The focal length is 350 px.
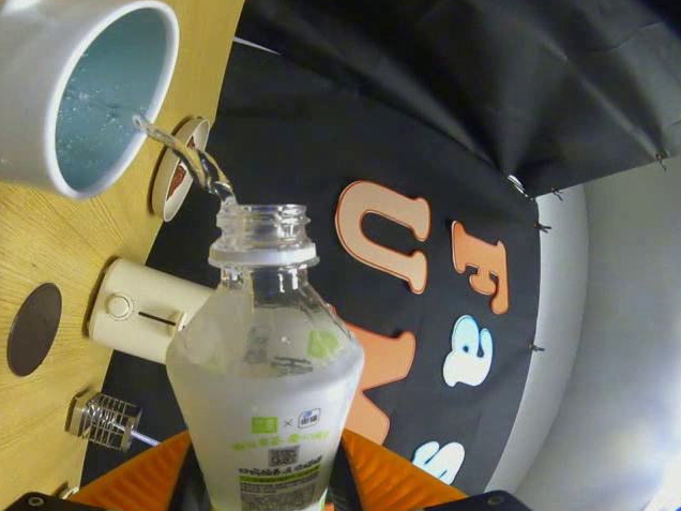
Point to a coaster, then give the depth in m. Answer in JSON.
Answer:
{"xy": [34, 328], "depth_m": 0.197}

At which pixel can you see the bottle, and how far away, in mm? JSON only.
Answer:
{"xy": [266, 390], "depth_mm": 75}

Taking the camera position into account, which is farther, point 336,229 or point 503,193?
point 503,193

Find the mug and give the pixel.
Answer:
(25,90)

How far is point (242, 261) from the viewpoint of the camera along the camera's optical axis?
88mm

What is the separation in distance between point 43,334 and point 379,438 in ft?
2.407

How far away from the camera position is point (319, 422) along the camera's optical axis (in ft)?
0.277

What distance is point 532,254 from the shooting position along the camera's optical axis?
1275 mm

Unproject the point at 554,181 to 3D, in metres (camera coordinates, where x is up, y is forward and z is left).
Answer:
(0.367, 1.247, -0.915)

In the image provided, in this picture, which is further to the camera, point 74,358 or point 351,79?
point 351,79

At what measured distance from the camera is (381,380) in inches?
29.08

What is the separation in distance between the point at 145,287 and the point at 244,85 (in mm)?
695

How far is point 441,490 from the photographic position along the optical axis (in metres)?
0.082

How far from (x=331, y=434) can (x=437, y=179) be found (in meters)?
1.031

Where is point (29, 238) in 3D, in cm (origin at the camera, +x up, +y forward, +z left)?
(2.0, 16.8, 20.5)

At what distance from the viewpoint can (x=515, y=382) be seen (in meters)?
1.059

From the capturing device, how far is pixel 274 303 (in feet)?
0.299

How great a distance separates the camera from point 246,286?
91 millimetres

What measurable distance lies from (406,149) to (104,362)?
96.2 centimetres

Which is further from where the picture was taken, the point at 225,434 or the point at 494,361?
the point at 494,361
